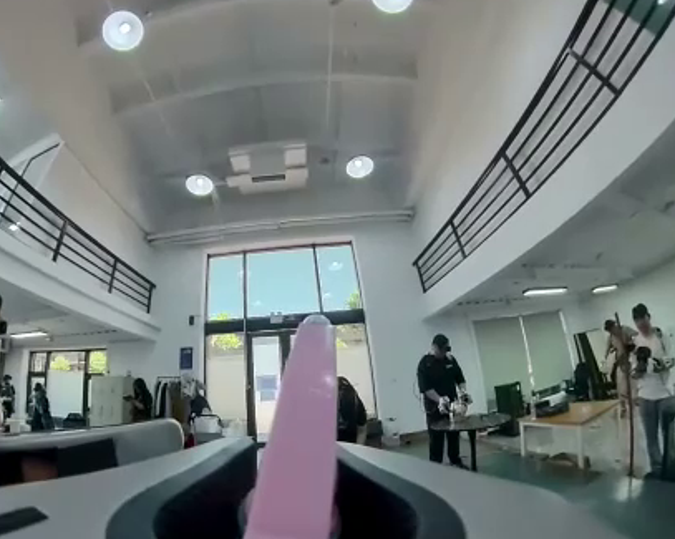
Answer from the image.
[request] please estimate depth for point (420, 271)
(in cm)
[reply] 467 centimetres
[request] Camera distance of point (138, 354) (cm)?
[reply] 349 centimetres
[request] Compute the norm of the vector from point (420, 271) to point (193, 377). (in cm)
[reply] 448 centimetres
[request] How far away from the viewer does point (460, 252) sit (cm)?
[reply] 359 centimetres
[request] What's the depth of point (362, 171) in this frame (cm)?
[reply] 402 centimetres
